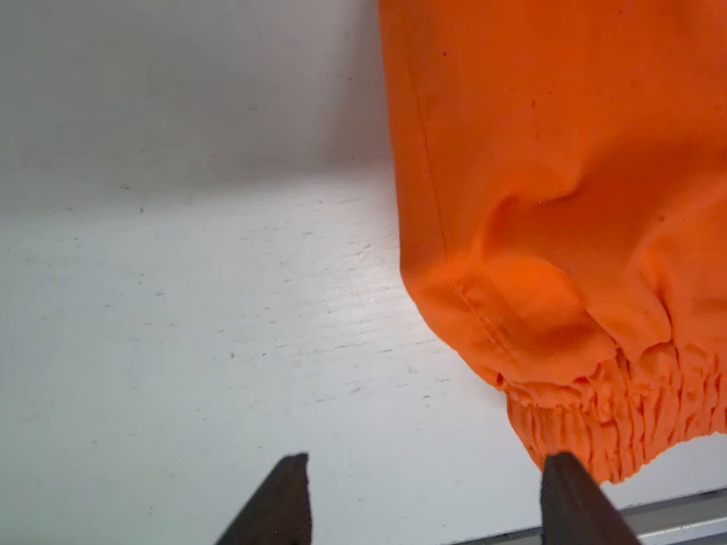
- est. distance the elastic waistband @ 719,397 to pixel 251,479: 19.1 cm.
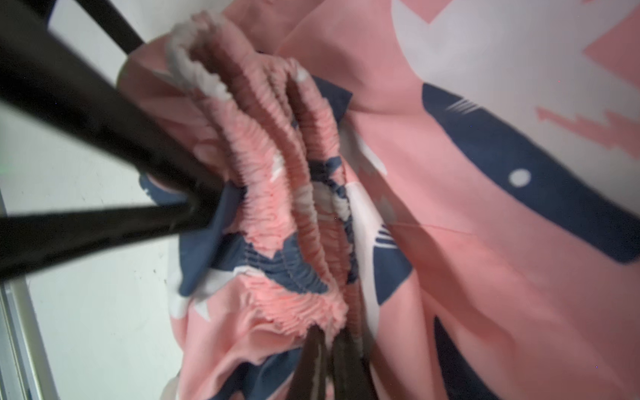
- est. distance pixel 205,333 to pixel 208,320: 0.4 cm.
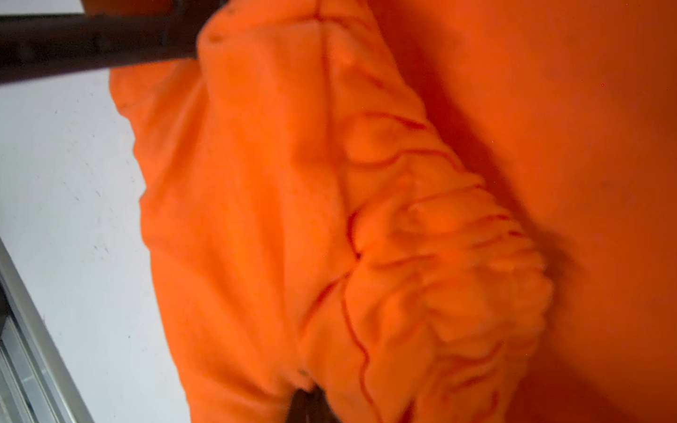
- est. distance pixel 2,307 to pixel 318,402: 22.5 cm.
